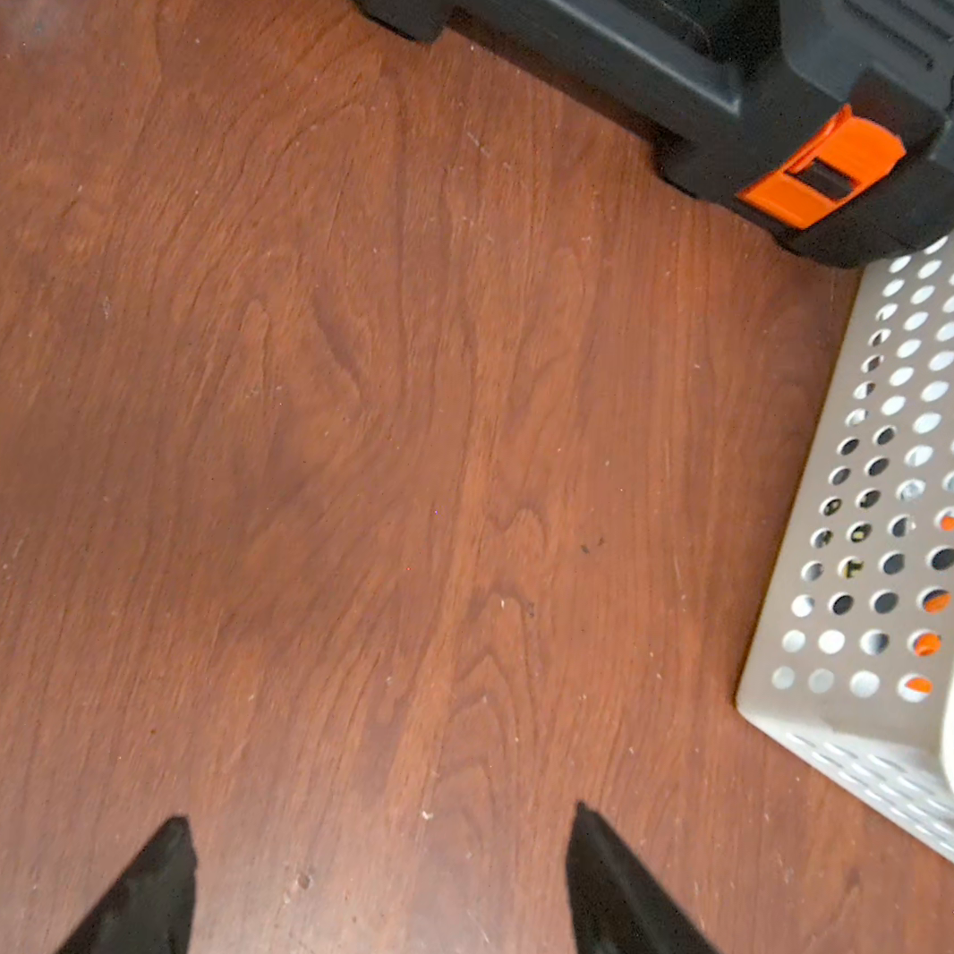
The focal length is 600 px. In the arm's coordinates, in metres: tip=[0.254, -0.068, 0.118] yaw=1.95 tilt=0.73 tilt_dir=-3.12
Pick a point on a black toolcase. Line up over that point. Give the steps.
Black toolcase: at (702, 41)
Where the gripper would land: (283, 726)
Gap right in the picture: about 0.163 m
Gap up in the picture: about 0.254 m
Picture right, in the arm's axes = (cos(yaw), sin(yaw)) = (cos(1.95), sin(1.95)) = (-0.370, 0.929)
Picture up, in the arm's axes = (-sin(yaw), cos(yaw)) = (-0.929, -0.370)
Move = gap right * picture right + gap up * picture up = 0.163 * (-0.370, 0.929) + 0.254 * (-0.929, -0.370) = (-0.296, 0.057) m
Goal = tip + move = (0.254, -0.068) + (-0.296, 0.057) = (-0.042, -0.011) m
Distance to move = sqrt((-0.296)^2 + 0.057^2) = 0.301 m
Already lined up (within 0.02 m)? 0.301 >= 0.02, so no
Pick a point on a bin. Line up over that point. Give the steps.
Bin: at (889, 460)
Where the gripper would land: (283, 726)
Gap right in the picture: about 0.234 m
Gap up in the picture: about 0.089 m
Picture right, in the arm's axes = (cos(yaw), sin(yaw)) = (cos(1.95), sin(1.95)) = (-0.370, 0.929)
Picture up, in the arm's axes = (-sin(yaw), cos(yaw)) = (-0.929, -0.370)
Move = gap right * picture right + gap up * picture up = 0.234 * (-0.370, 0.929) + 0.089 * (-0.929, -0.370) = (-0.169, 0.184) m
Goal = tip + move = (0.254, -0.068) + (-0.169, 0.184) = (0.085, 0.116) m
Distance to move = sqrt((-0.169)^2 + 0.184^2) = 0.250 m
Already lined up (within 0.02 m)? 0.250 >= 0.02, so no
